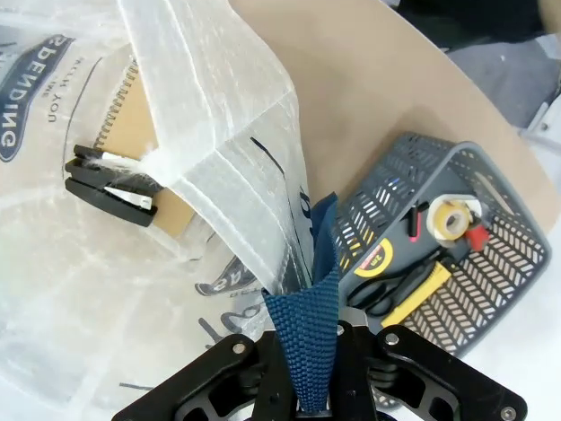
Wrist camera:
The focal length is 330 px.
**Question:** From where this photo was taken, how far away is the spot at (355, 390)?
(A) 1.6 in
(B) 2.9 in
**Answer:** (B)

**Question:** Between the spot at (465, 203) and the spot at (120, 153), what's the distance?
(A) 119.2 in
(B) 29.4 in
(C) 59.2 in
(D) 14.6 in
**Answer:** (D)

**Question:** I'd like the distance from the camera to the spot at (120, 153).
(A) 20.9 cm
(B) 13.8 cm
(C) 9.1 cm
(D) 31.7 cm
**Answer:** (A)

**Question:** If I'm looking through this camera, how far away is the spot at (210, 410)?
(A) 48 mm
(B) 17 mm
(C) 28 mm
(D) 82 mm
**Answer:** (D)

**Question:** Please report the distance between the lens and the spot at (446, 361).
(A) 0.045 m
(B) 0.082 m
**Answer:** (B)

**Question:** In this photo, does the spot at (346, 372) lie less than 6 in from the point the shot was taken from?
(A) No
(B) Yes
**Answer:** (B)

